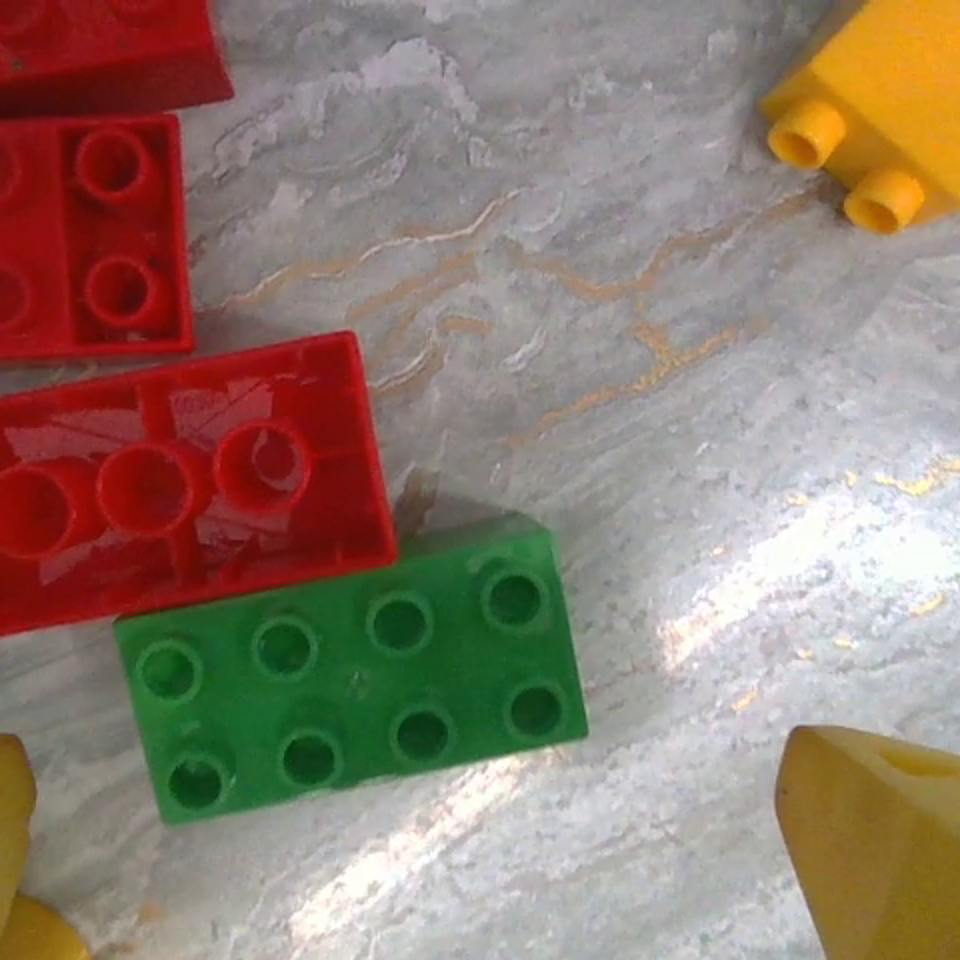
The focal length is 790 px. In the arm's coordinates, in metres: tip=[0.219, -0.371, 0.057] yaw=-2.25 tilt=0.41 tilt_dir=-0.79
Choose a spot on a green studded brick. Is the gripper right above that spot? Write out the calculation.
Green studded brick: at (351, 669)
Where the gripper would land: (395, 726)
Error right in the image ≈ -0.006 m
Error up in the image ≈ 0.009 m
Image right, in the arm's axes = (cos(yaw), sin(yaw)) = (cos(-2.25), sin(-2.25)) = (-0.628, -0.778)
Image up, in the arm's axes = (-sin(yaw), cos(yaw)) = (0.778, -0.628)
Move = error right * image right + error up * image up = -0.006 * (-0.628, -0.778) + 0.009 * (0.778, -0.628) = (0.011, -0.001) m
Goal = tip + move = (0.219, -0.371) + (0.011, -0.001) = (0.230, -0.372) m
Distance to move = sqrt(0.011^2 + (-0.001)^2) = 0.011 m
Lined up (within 0.02 m)? 0.011 < 0.02, so yes
